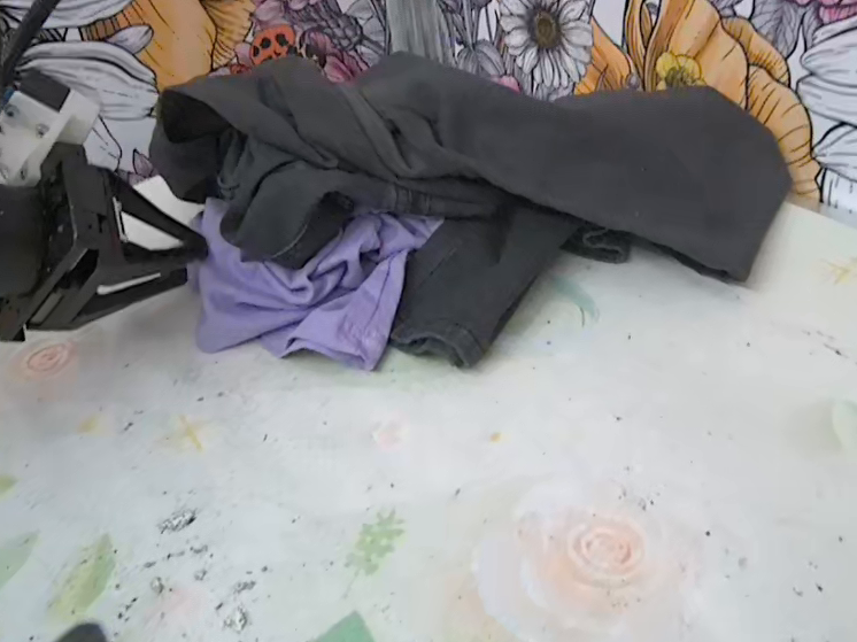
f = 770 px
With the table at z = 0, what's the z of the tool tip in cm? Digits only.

22.7

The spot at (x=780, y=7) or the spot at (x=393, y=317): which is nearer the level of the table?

spot at (x=393, y=317)

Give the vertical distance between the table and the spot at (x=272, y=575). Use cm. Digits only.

0.0

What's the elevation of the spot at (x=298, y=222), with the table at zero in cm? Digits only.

7.5

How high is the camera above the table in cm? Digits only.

32.0

